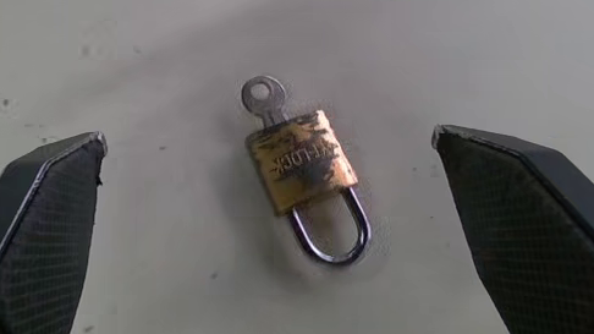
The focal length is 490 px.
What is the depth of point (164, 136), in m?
0.126
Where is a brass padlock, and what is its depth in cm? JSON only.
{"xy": [301, 162], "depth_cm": 11.5}
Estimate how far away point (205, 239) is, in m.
0.113
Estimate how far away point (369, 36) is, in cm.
13.2
